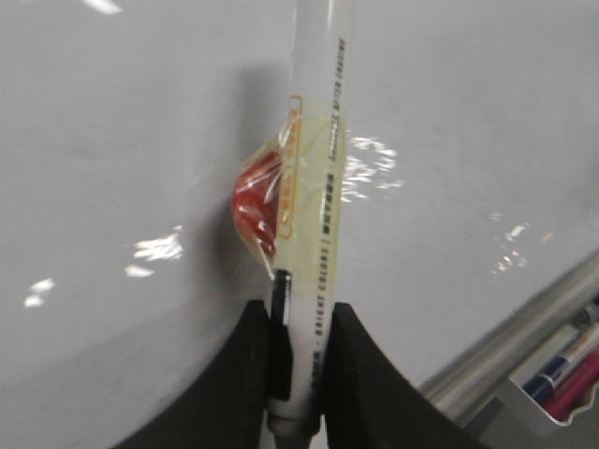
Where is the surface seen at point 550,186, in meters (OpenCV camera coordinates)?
(0.128, -0.010, 0.238)

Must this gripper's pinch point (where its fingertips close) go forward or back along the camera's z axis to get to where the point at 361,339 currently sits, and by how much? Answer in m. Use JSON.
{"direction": "back", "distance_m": 0.022}

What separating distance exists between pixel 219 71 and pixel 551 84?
18.7 centimetres

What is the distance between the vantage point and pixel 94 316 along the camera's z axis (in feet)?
0.391

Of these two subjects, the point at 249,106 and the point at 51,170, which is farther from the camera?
the point at 249,106

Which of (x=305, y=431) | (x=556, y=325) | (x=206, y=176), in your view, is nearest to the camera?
(x=305, y=431)

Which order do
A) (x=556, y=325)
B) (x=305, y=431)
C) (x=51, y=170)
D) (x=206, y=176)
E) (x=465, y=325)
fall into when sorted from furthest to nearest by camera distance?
1. (x=556, y=325)
2. (x=465, y=325)
3. (x=206, y=176)
4. (x=51, y=170)
5. (x=305, y=431)

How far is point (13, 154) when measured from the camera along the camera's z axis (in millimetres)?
112

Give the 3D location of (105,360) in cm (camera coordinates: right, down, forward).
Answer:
(-5.0, 4.0, 12.0)

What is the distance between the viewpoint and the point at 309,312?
95 millimetres

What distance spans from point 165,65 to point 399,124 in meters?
0.092

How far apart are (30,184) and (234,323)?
0.219 feet

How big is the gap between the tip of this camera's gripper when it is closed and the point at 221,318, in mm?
31

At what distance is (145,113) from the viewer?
12.9 cm

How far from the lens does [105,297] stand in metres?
0.121

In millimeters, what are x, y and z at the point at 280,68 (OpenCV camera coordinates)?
(-7, -46, 153)

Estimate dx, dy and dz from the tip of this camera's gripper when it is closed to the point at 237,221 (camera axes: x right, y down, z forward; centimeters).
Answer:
(-1.6, -2.9, 0.1)

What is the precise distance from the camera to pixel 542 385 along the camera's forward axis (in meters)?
0.386

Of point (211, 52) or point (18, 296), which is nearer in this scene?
point (18, 296)

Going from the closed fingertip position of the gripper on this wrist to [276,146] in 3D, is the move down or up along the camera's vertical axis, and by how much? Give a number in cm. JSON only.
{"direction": "up", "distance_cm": 4.8}

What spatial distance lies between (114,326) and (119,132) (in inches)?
2.03

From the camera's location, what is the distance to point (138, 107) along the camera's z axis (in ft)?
0.419

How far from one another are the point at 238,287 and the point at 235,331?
0.045 m

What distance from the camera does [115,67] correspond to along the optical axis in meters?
0.125

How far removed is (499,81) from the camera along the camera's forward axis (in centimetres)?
21.8

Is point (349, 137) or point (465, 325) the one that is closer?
point (349, 137)
